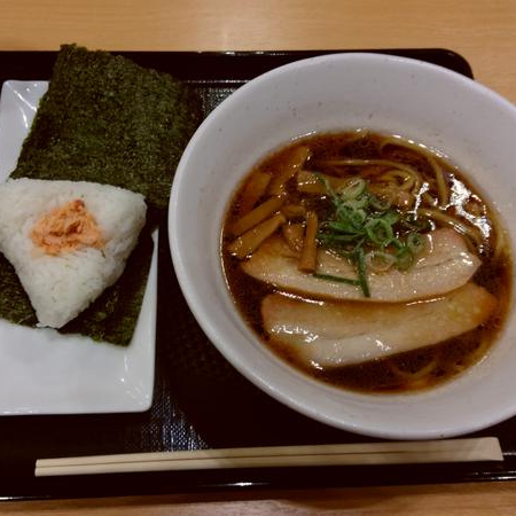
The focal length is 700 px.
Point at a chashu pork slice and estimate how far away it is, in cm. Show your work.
Pixel: (381, 286)
Edges: (245, 272), (479, 265)
Apparent size = √((479 - 245)² + (272 - 265)²) = 234 px
Physical size ≈ 11.1 cm
Depth = focal length · physical size / apparent size = 700 · 11.1 / 234 = 33.2 cm
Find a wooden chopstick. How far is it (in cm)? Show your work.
Pixel: (282, 458)
Edges: (34, 468), (499, 447)
Apparent size = √((499 - 34)² + (468 - 447)²) = 465 px
Physical size ≈ 21.1 cm
Depth = focal length · physical size / apparent size = 700 · 21.1 / 465 = 31.8 cm
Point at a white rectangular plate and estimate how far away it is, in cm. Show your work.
Pixel: (45, 351)
Edges: (4, 85), (63, 413)
Apparent size = √((63 - 4)² + (413 - 85)²) = 333 px
Physical size ≈ 16.2 cm
Depth = focal length · physical size / apparent size = 700 · 16.2 / 333 = 34.1 cm
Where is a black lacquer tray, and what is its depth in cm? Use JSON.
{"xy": [24, 439], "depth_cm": 33.1}
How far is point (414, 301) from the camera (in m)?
0.325
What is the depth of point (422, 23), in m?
0.465
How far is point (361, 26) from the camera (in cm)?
46.4
